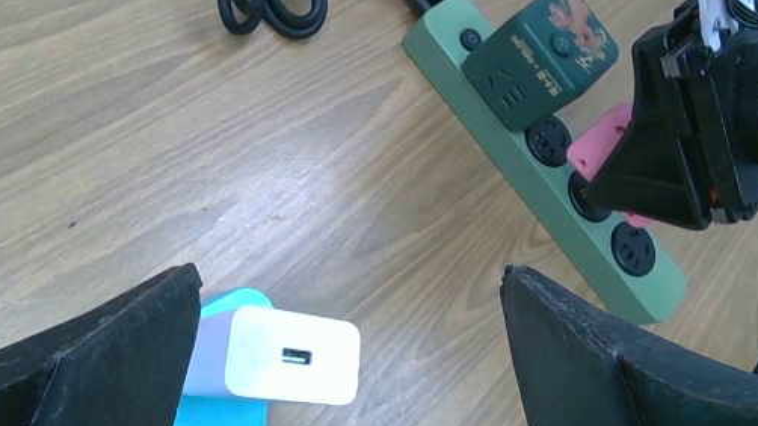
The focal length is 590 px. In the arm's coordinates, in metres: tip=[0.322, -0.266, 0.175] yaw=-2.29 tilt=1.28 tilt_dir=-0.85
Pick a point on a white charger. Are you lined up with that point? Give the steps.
White charger: at (254, 352)
Spot straight below the gripper: (281, 322)
Offset right in the picture ~ -0.009 m
Offset up in the picture ~ -0.011 m
Picture right, in the arm's axes = (cos(yaw), sin(yaw)) = (cos(-2.29), sin(-2.29)) = (-0.659, -0.752)
Picture up, in the arm's axes = (-sin(yaw), cos(yaw)) = (0.752, -0.659)
Move = offset right * picture right + offset up * picture up = -0.009 * (-0.659, -0.752) + (-0.011) * (0.752, -0.659) = (-0.002, 0.014) m
New position = tip + move = (0.322, -0.266) + (-0.002, 0.014) = (0.320, -0.252) m
Length of the move = sqrt((-0.002)**2 + 0.014**2) = 0.014 m
Lined up (within 0.02 m)? 0.014 < 0.02, so yes
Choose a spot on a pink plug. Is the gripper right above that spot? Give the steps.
Pink plug: at (589, 150)
Spot straight below the gripper: (281, 322)
Offset right in the picture ~ 0.186 m
Offset up in the picture ~ 0.116 m
Picture right, in the arm's axes = (cos(yaw), sin(yaw)) = (cos(-2.29), sin(-2.29)) = (-0.659, -0.752)
Picture up, in the arm's axes = (-sin(yaw), cos(yaw)) = (0.752, -0.659)
Move = offset right * picture right + offset up * picture up = 0.186 * (-0.659, -0.752) + 0.116 * (0.752, -0.659) = (-0.035, -0.216) m
New position = tip + move = (0.322, -0.266) + (-0.035, -0.216) = (0.287, -0.482) m
Length of the move = sqrt((-0.035)**2 + (-0.216)**2) = 0.219 m
Lined up (within 0.02 m)? 0.219 >= 0.02, so no
